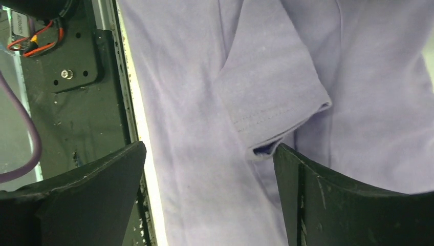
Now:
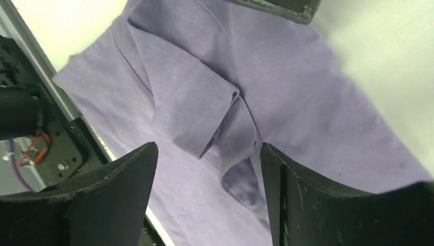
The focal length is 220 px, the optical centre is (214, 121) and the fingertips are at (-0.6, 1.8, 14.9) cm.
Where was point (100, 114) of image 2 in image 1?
[148, 41]
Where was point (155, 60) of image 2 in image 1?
[257, 19]
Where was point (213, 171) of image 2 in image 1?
[249, 158]
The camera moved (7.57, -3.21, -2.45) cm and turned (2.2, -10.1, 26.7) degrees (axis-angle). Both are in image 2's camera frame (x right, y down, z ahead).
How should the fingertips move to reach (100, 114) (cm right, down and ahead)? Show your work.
In image 1: (148, 41)
Lens distortion: small
Corrected for the turn = (148, 41) rotated by (-2.2, 10.1, -26.7) degrees = (163, 81)
Shift in x = 163 - 100 = 63 px
Pixels from centre = 163 - 214 = -51 px
Depth = (focal length * move right - pixels from centre * move ahead) / shift = (220 * 7.57 - (-51) * (-2.45)) / 63 = (1665.4 - 124.95) / 63 = 1540.45 / 63 = 24.5 cm
Right of the camera ≈ -12.9 cm
Down from the camera ≈ -0.8 cm
Offset = (right, down, depth) - fingertips = (-12.9, -0.8, 24.5) - (-0.6, 1.8, 14.9) = (-12.3, -2.6, 9.6) cm
Between the fingers? no
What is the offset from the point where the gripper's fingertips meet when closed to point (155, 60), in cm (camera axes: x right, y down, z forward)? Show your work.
In image 1: (257, 19)
Lens distortion: small
Corrected for the turn = (257, 19) rotated by (-2.2, 10.1, -26.7) degrees = (246, 9)
Shift in x = 246 - 155 = 91 px
Pixels from centre = 246 - 214 = 32 px
Depth = (focal length * move right - pixels from centre * move ahead) / shift = (220 * 7.57 - 32 * (-2.45)) / 91 = (1665.4 - (-78.4)) / 91 = 1743.8 / 91 = 19.2 cm
Right of the camera = (x - centre x) * depth / focal length = (155 - 214) * 19.2 / 220 = -5.1 cm
Down from the camera = (y - centre y) * depth / focal length = (60 - 121) * 19.2 / 220 = -5.3 cm
Offset = (right, down, depth) - fingertips = (-5.1, -5.3, 19.2) - (-0.6, 1.8, 14.9) = (-4.5, -7.1, 4.3) cm
Between the fingers? no
